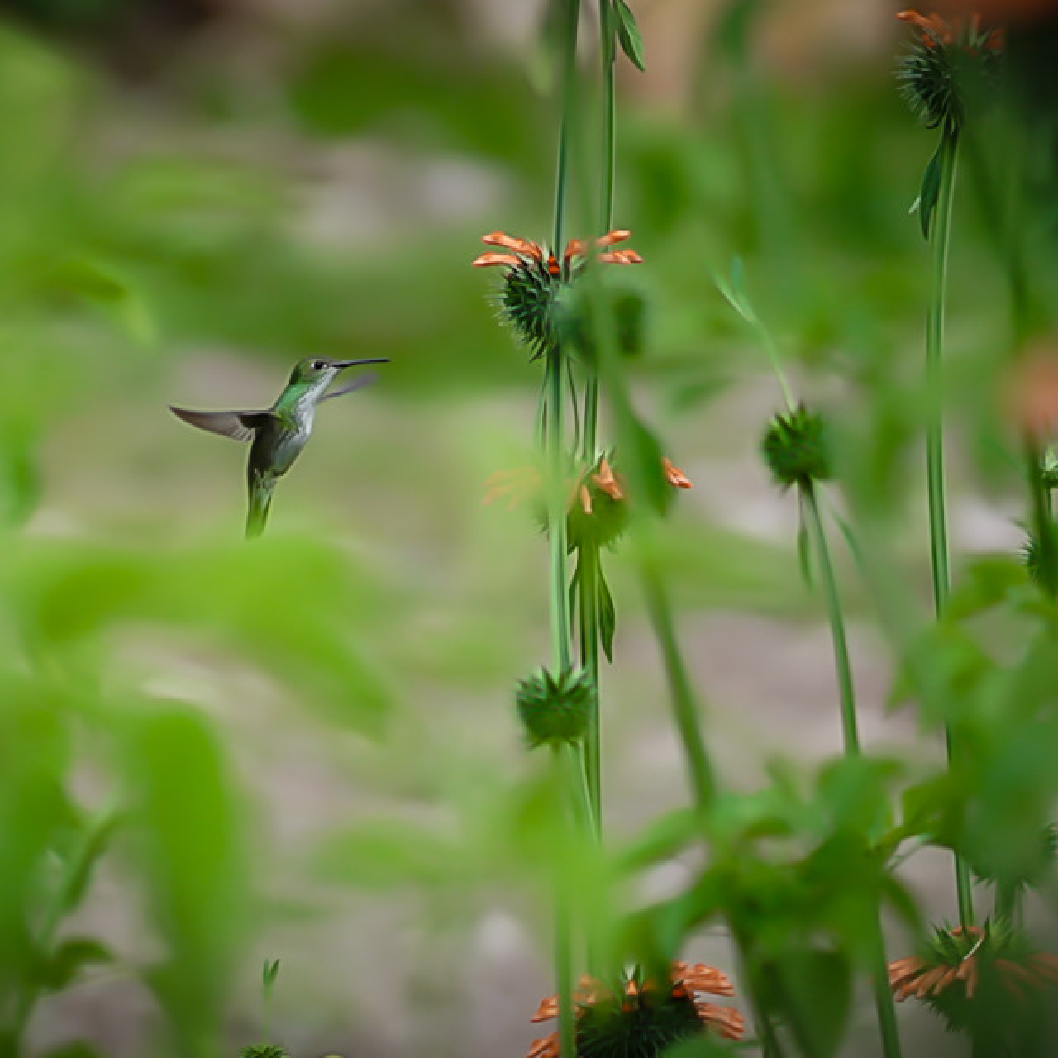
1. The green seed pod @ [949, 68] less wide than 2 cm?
no
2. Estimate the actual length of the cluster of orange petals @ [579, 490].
8.6 cm
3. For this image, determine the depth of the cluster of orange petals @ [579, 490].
88.2 cm
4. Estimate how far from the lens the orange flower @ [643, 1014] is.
93.5 cm
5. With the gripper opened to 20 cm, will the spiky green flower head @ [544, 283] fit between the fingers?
yes
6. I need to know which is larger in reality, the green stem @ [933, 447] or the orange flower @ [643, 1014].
the green stem
